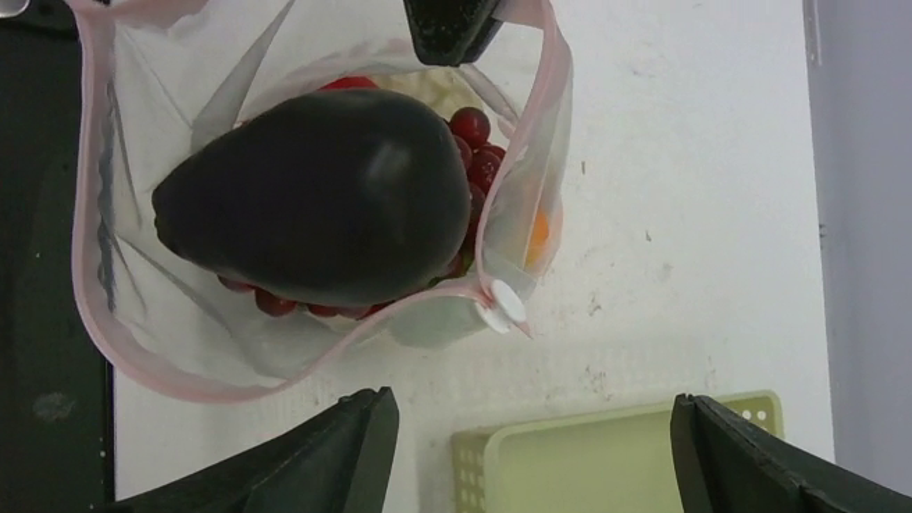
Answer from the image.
Question: What's the left-right separation from the fingertips to the purple eggplant, in metres? Return JSON. Positive means right.
Answer: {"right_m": -0.068}

Question: Compute the depth of the purple eggplant in camera coordinates. Use metres. Return JSON.
Answer: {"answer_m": 0.185}

